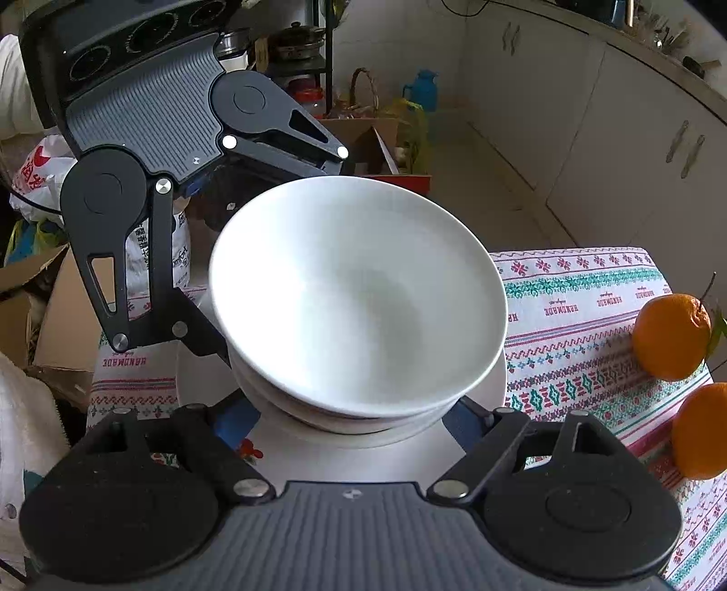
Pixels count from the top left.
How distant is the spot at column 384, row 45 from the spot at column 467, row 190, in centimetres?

77.5

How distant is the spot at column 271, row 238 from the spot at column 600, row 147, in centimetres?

109.8

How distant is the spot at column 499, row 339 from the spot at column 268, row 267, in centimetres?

8.9

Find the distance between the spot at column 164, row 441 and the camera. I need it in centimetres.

8.8

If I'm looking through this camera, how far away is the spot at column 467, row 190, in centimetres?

124.7

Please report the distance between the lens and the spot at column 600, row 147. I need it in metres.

0.730

